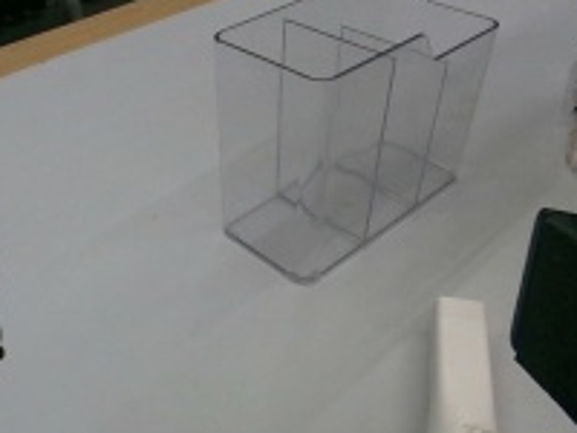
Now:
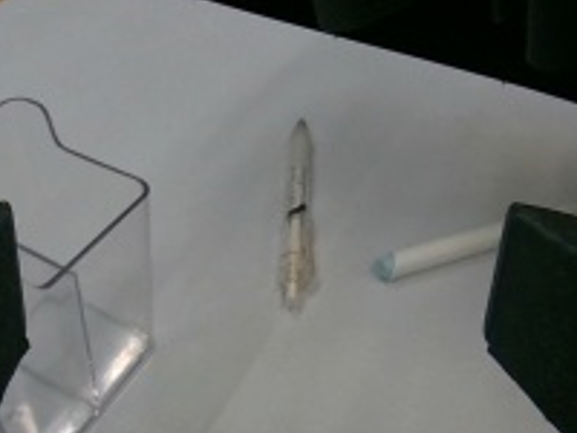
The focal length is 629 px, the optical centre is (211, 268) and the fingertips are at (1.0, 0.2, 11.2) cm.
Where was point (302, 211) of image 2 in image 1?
out of view
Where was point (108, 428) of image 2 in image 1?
[423, 218]
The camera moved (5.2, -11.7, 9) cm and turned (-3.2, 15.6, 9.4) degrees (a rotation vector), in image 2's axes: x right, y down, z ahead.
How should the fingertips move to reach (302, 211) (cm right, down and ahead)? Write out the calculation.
Same point in image 1: out of view, so can't triangulate
Depth: about 32.5 cm
Right of the camera = (x - centre x) * depth / focal length = (302 - 211) * 32.5 / 629 = 4.7 cm
Down from the camera = (y - centre y) * depth / focal length = (211 - 268) * 32.5 / 629 = -2.9 cm
From the fingertips = (right, down, depth) - fingertips = (4.7, -2.9, 32.5) - (1.0, 0.2, 11.2) = (3.7, -3.1, 21.3) cm
If I closed now, would that point be between the fingertips? no
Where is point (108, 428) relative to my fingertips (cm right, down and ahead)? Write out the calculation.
Same point in image 1: (423, 218)
Lens distortion: small
Without the rotation = (423, 218) rotated by (3.2, -15.6, -9.4) degrees = (233, 167)
Disparity in y = 167 - 428 = -261 px
Pixels from centre = 167 - 268 = -101 px
Depth = (focal length * move down - pixels from centre * move ahead) / disparity = (629 * (-11.7) - (-101) * 9) / (-261) = (-7359.3 - (-909)) / (-261) = -6450.3 / (-261) = 24.7 cm
Right of the camera = (x - centre x) * depth / focal length = (108 - 211) * 24.7 / 629 = -4.0 cm
Down from the camera = (y - centre y) * depth / focal length = (428 - 268) * 24.7 / 629 = 6.3 cm
From the fingertips = (right, down, depth) - fingertips = (-4.0, 6.3, 24.7) - (1.0, 0.2, 11.2) = (-5.0, 6.1, 13.5) cm
If I closed now, would that point be between the fingertips? no
